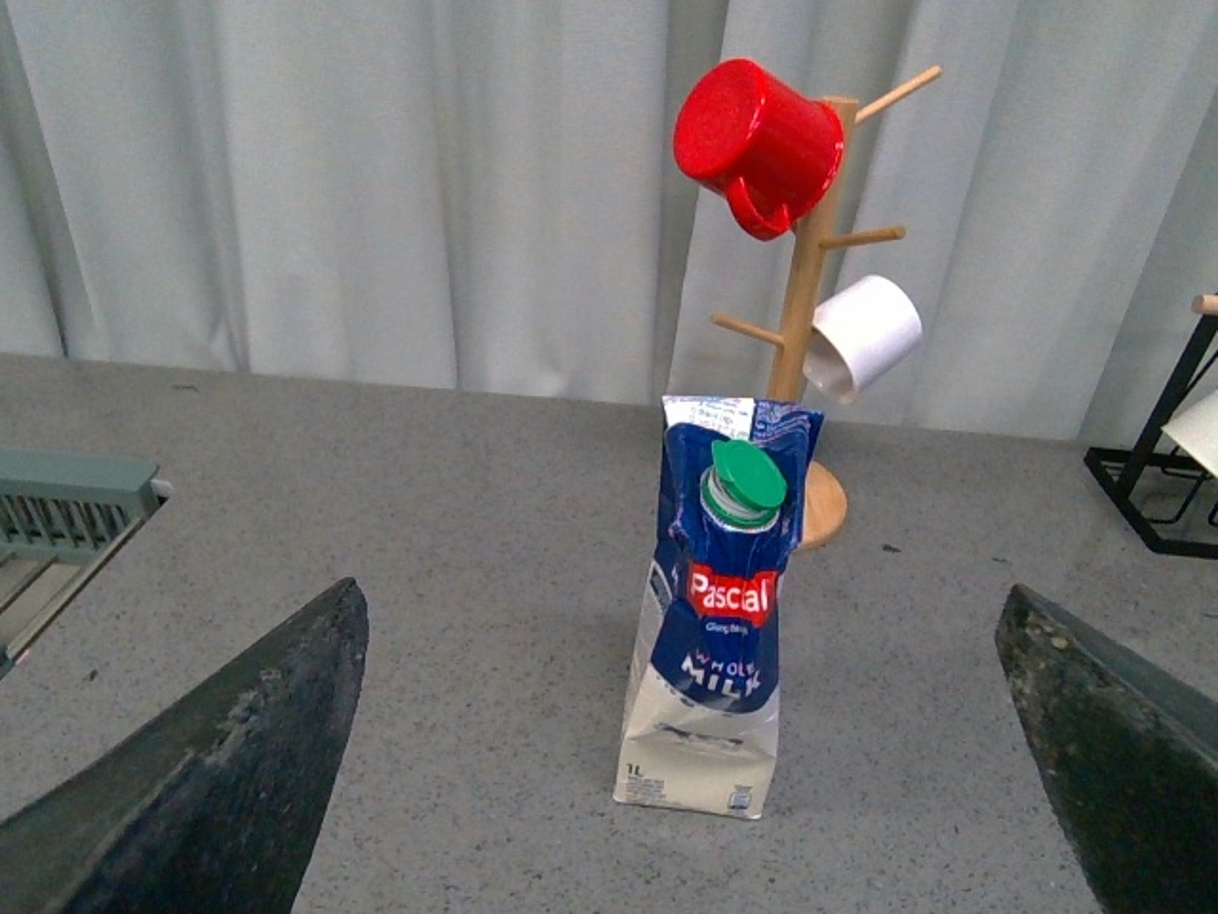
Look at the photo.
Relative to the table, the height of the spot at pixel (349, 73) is 27 centimetres.
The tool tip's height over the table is 27 centimetres.
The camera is 35 centimetres above the table.
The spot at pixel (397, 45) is 29 centimetres above the table.
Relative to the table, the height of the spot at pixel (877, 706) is 0 centimetres.
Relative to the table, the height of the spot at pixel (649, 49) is 30 centimetres.
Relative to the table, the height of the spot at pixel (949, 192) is 22 centimetres.
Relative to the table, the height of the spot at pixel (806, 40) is 31 centimetres.
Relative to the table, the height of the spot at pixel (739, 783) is 3 centimetres.
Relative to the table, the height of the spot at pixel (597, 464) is 0 centimetres.
